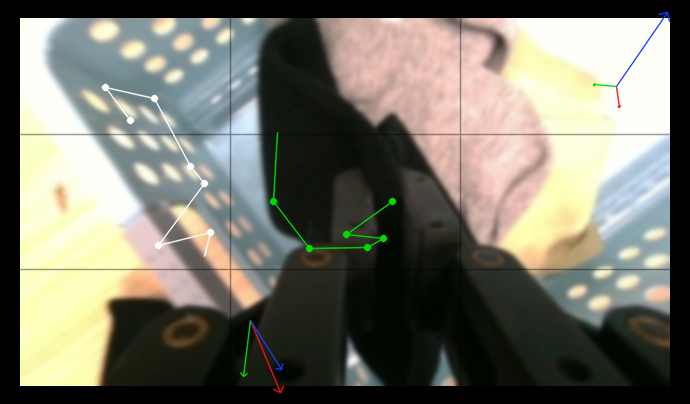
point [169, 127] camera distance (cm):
17.4
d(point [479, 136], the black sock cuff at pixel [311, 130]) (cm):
7.5
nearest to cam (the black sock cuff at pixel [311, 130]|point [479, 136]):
black sock cuff at pixel [311, 130]
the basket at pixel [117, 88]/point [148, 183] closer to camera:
point [148, 183]
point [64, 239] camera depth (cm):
20.5
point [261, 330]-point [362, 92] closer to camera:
point [261, 330]
